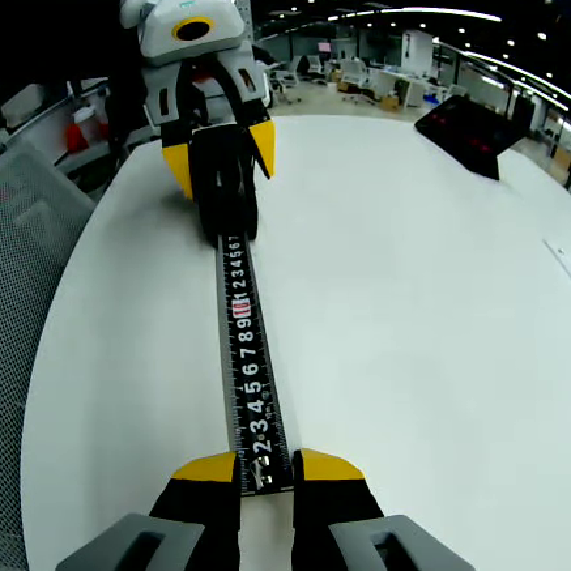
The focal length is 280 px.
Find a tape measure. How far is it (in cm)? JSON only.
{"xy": [258, 434], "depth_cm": 11.9}
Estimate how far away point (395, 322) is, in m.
0.166
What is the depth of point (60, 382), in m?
0.151
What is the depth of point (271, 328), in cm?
16.8
